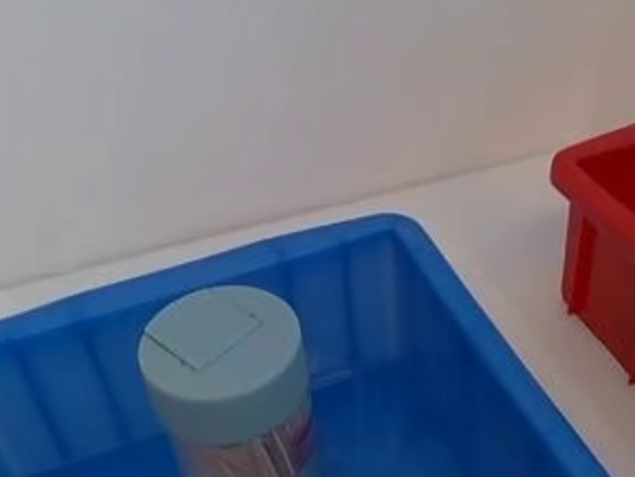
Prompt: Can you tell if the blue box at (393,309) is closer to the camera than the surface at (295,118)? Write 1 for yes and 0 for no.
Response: 1

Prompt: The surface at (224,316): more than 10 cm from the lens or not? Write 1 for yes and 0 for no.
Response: 1

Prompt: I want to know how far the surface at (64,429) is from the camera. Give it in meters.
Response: 0.303 m

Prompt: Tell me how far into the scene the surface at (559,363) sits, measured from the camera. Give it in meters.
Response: 0.342 m

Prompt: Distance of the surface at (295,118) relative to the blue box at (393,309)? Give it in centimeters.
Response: 12.4 cm

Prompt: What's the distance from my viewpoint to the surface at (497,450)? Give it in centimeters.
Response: 25.6 cm

